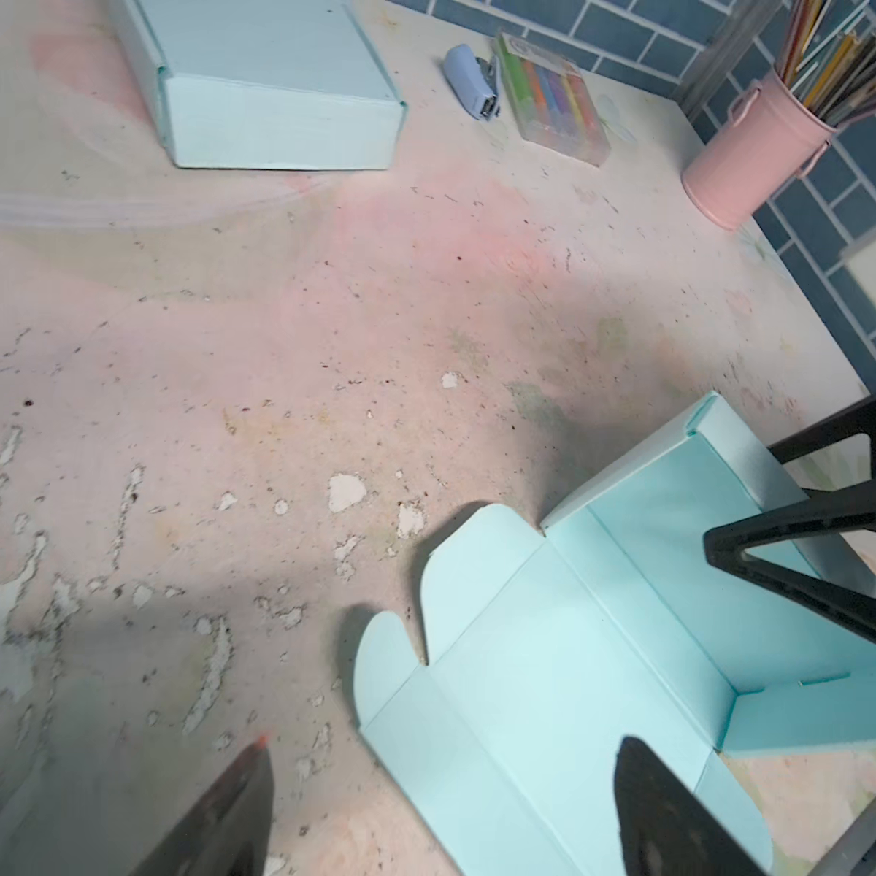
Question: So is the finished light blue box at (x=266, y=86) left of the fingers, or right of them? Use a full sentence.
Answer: Relative to the gripper, the finished light blue box at (x=266, y=86) is on the left.

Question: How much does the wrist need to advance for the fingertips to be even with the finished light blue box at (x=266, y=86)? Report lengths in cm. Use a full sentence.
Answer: Along where the gripper points, the separation between its tips and the finished light blue box at (x=266, y=86) is 28.9 cm.

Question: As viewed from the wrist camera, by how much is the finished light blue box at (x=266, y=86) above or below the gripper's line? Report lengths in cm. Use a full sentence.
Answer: The up/down offset of the finished light blue box at (x=266, y=86) from the tool axis, in the tool frame, is 15.0 cm up.

